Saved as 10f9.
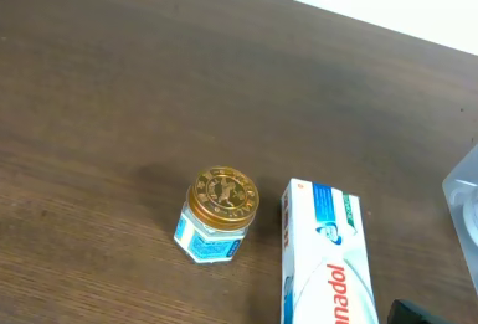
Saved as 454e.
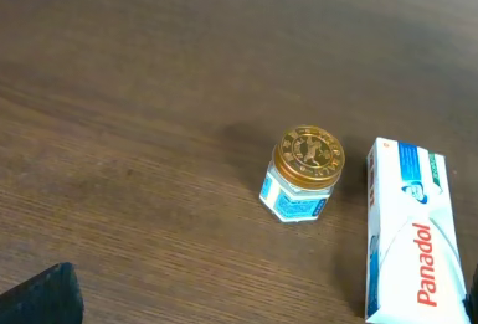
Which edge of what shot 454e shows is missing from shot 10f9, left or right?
left
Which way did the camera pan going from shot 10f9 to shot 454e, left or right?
left
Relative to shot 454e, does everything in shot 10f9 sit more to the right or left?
left
